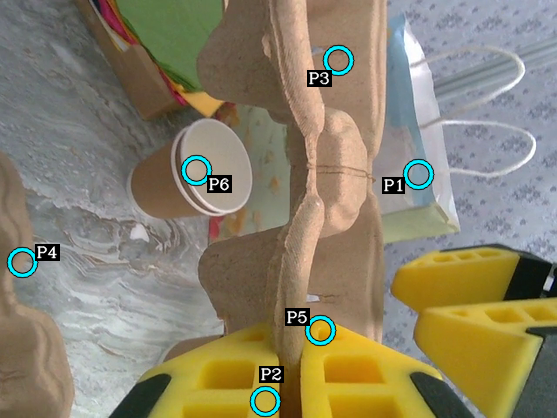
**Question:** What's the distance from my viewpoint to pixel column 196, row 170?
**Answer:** The depth is 37.6 centimeters.

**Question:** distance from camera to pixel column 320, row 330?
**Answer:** About 8.2 centimeters.

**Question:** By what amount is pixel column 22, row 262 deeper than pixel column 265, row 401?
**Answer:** Looks like 16.9 centimeters.

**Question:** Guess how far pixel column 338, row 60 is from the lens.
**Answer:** 13.0 centimeters.

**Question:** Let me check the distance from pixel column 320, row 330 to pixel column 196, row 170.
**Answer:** Roughly 32.0 centimeters.

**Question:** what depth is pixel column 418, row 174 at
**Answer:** Looks like 28.6 centimeters.

